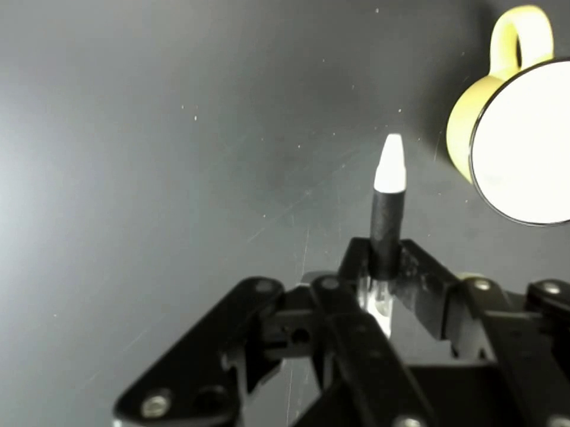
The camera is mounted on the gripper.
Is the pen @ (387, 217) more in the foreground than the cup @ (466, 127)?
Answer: Yep.
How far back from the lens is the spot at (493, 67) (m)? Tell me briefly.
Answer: Seen from the camera, the spot at (493, 67) lies at a depth of 0.291m.
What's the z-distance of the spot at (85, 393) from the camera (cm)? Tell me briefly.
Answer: In this image, the depth of the spot at (85, 393) is roughly 44.8cm.
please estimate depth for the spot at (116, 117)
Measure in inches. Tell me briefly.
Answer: The camera is separated from the spot at (116, 117) by 14.1in.
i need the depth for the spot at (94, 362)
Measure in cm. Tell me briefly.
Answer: The z-distance from the camera to the spot at (94, 362) is 43.5cm.
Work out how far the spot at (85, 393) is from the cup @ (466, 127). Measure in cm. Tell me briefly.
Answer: Measured in 3D, the distance from the spot at (85, 393) to the cup @ (466, 127) is 43.1cm.
